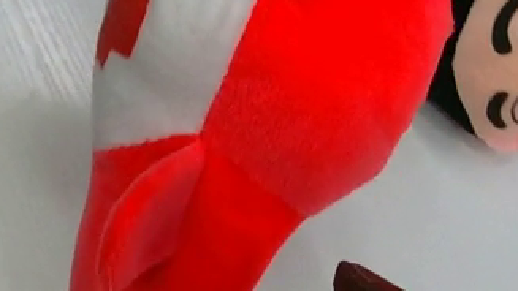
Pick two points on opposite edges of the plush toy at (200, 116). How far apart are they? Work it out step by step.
Real size ≈ 8.2 cm
Edges: (102, 26), (310, 216)
Apparent size = √((310 - 102)² + (216 - 26)²) = 282 px
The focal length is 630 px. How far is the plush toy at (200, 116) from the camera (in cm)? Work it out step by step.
Depth = focal length × real size / apparent size = 630 × 8.2 / 282 = 18.3 cm
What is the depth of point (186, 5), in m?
0.162
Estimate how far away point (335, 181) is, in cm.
17.6
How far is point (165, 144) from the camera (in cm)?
17.5
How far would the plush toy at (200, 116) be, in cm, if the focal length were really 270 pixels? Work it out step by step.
Depth = focal length × real size / apparent size = 270 × 8.2 / 282 = 7.9 cm
